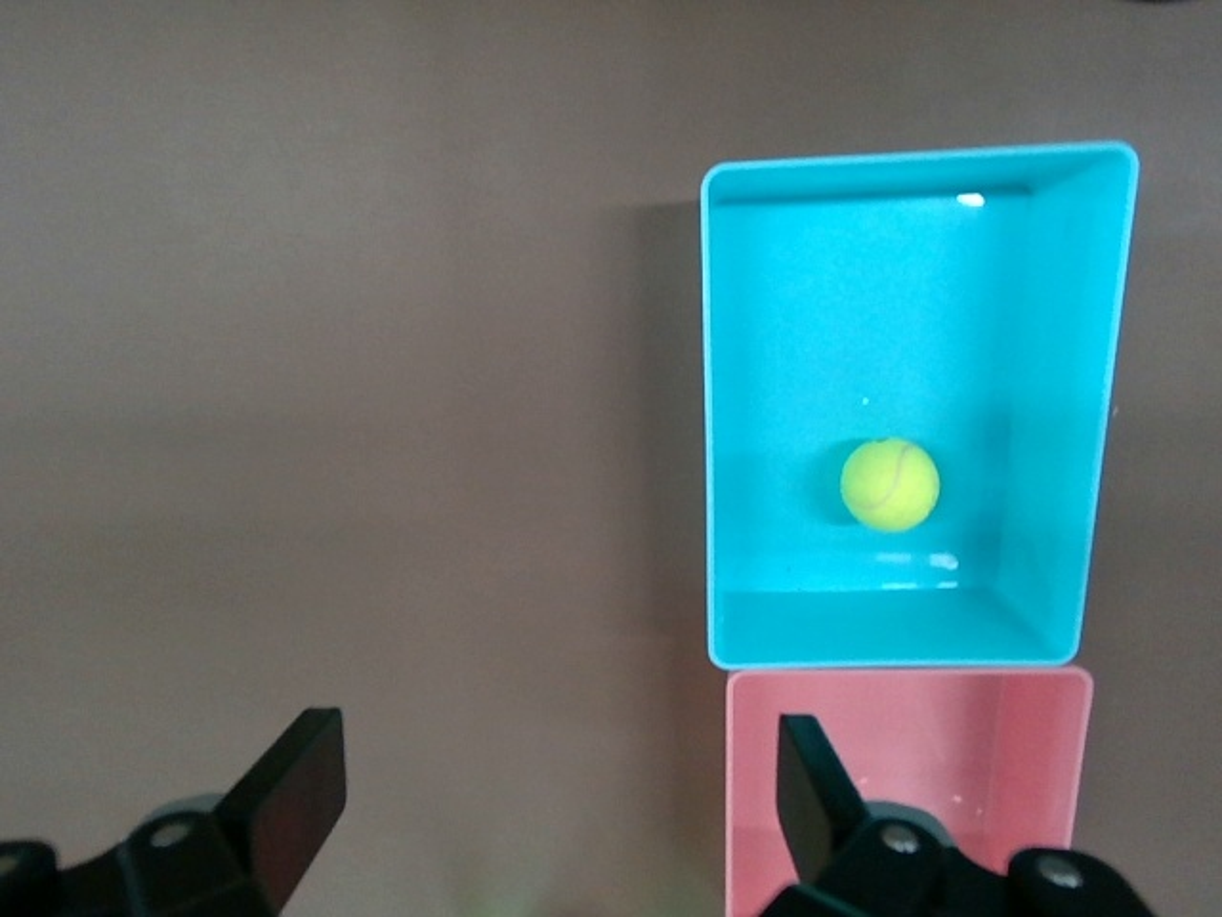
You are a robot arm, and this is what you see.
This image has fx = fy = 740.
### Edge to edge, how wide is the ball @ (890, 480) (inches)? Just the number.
2.6

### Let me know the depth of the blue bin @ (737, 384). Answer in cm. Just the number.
54.9

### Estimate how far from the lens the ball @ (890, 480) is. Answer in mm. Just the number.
504

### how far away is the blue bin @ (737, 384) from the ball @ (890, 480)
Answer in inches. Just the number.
5.0

